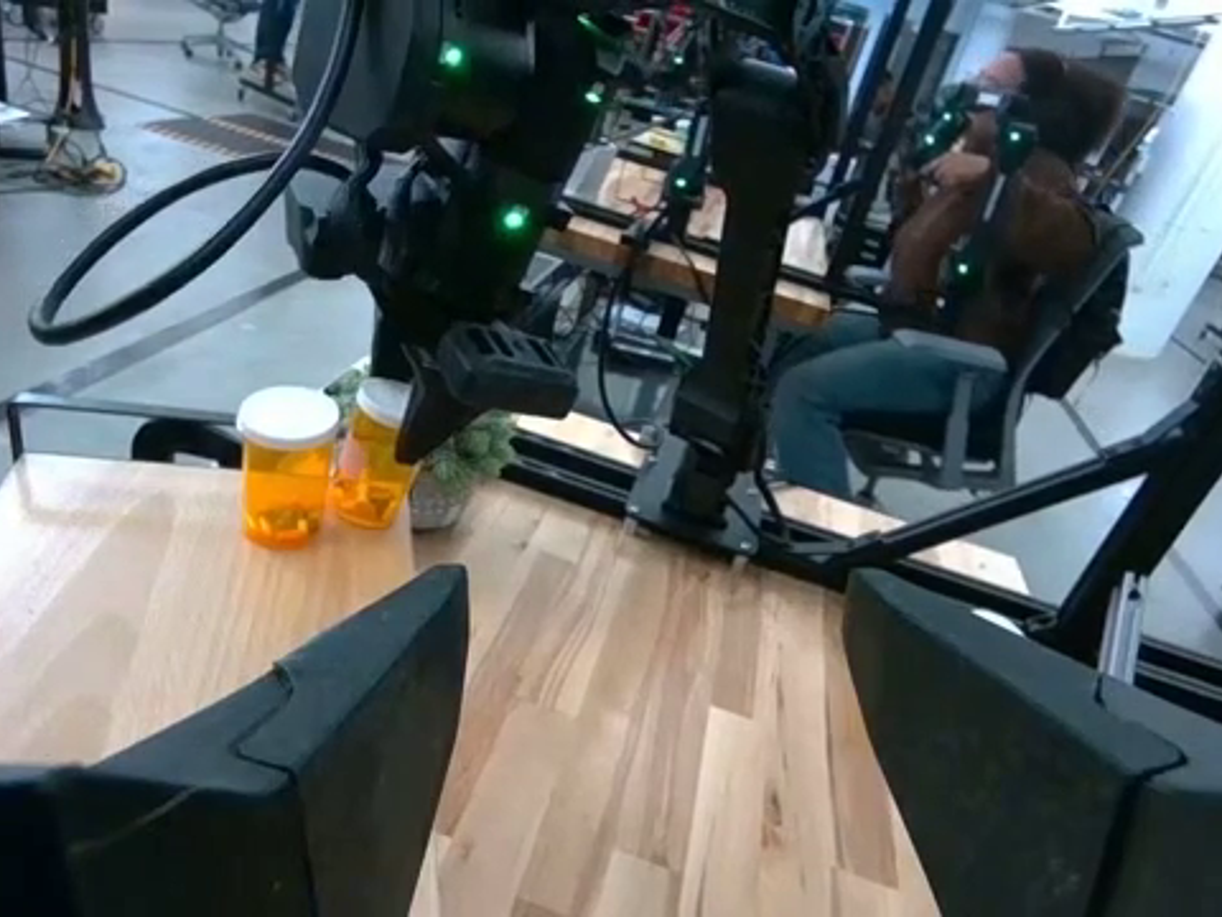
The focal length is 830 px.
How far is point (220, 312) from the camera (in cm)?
290.6
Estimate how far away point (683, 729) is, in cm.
57.5
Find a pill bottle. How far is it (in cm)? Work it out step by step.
Location: (283, 416)
Endpoints: (288, 388), (288, 546)
Size in pixels = 546 - 388 = 158 px
Actual size ≈ 7.8 cm
Depth = focal length · actual size / size in pixels = 830 · 7.8 / 158 = 41.0 cm
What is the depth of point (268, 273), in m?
3.298
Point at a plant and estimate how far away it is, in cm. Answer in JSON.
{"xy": [472, 457], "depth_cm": 64.5}
